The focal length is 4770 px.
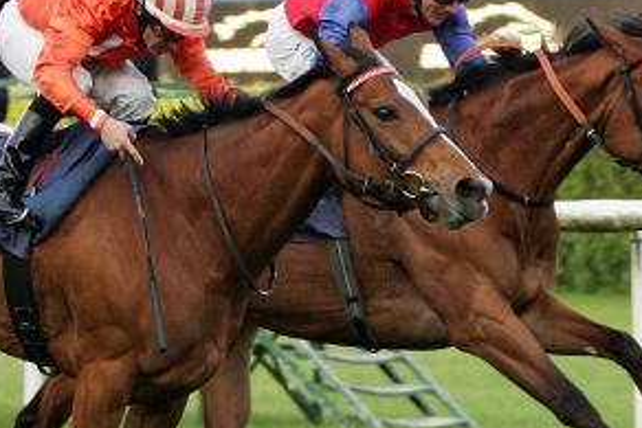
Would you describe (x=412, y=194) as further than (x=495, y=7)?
No

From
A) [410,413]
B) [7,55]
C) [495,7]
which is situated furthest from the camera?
[495,7]

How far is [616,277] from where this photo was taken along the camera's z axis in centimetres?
4077

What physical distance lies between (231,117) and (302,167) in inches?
16.9

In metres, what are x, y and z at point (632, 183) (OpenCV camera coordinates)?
(2.56, -0.25, 39.30)

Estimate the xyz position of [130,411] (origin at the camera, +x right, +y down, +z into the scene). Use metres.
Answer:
(-0.50, 0.53, 12.67)

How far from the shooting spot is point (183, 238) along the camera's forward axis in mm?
11324

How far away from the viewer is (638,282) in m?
15.1

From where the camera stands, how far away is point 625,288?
40.8 m

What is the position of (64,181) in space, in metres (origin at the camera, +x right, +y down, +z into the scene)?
(-0.63, -0.08, 11.66)

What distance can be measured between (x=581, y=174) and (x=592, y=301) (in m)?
1.17

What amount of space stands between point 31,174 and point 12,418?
35.8 ft

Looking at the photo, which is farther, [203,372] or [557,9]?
[557,9]

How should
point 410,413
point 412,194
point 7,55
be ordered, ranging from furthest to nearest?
1. point 410,413
2. point 7,55
3. point 412,194

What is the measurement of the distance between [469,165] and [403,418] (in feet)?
43.9

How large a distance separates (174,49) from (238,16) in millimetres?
20713

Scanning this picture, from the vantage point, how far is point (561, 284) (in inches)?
1624

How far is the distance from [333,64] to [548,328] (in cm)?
232

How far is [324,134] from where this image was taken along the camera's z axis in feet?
36.5

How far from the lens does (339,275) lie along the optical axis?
525 inches

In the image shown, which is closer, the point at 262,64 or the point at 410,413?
the point at 410,413

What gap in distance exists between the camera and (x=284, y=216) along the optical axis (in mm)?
11313

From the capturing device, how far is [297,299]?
13.4 meters
